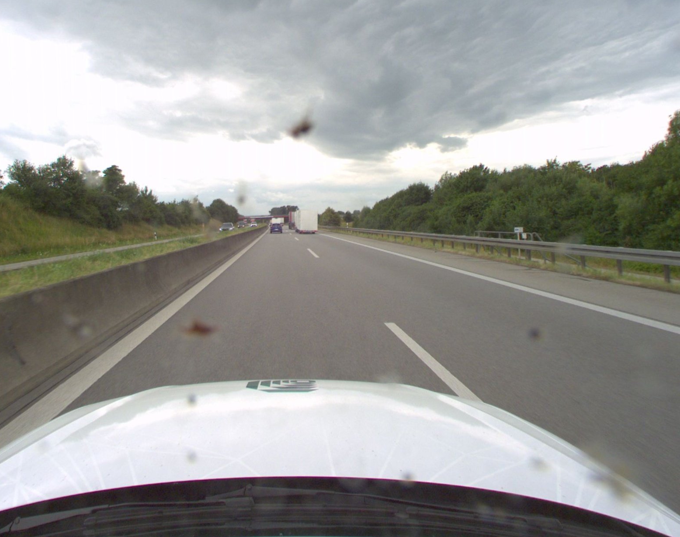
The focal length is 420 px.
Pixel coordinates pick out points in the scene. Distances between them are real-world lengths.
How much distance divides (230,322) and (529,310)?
191 inches

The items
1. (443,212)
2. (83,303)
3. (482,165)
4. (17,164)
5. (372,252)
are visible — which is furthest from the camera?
(482,165)

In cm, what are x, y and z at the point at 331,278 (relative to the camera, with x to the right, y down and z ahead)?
(-30, 24, 1132)

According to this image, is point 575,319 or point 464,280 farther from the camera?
point 464,280

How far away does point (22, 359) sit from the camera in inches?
146

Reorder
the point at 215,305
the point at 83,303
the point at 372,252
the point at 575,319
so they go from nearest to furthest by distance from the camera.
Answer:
the point at 83,303, the point at 575,319, the point at 215,305, the point at 372,252

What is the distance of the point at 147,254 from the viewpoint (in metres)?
8.68

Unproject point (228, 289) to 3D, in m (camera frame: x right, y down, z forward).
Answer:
(-2.60, 0.47, 9.53)

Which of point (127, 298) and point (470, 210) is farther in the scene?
point (470, 210)

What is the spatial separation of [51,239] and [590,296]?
39.5m

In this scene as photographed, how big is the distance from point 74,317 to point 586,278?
11.4 m

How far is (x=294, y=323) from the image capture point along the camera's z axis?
6.33 meters

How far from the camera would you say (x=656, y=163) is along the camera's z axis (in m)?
34.6

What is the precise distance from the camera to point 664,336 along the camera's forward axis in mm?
6164

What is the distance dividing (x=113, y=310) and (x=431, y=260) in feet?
41.3

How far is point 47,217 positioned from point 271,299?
40.7m

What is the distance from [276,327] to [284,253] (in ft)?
47.6

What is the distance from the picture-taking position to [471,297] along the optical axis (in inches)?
344

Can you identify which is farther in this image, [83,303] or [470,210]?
[470,210]

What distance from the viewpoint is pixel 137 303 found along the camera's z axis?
6.84 metres

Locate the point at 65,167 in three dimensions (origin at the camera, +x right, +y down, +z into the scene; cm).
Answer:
(-3005, -1070, 4138)

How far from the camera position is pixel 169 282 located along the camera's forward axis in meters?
8.82

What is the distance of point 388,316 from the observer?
23.0 feet
